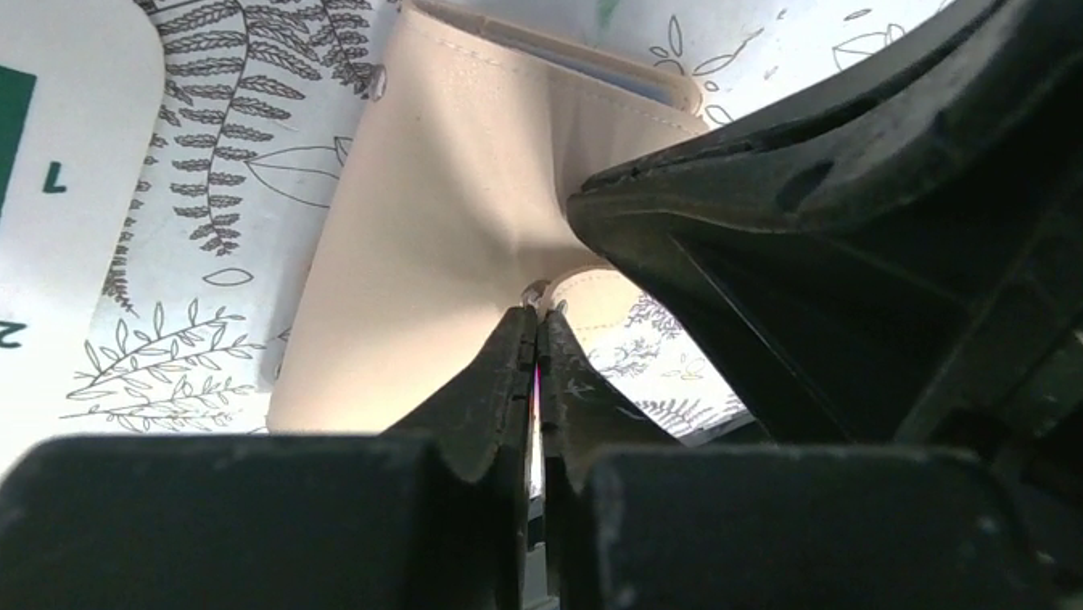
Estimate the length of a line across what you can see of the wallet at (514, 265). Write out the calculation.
Physical size ≈ 7.6 cm
Edge pixels: (332, 205), (632, 305)
Size in the image = √((632 − 332)² + (305 − 205)²) = 316 px
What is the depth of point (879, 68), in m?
0.09
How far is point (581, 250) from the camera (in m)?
0.15
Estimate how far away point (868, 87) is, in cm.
8.7
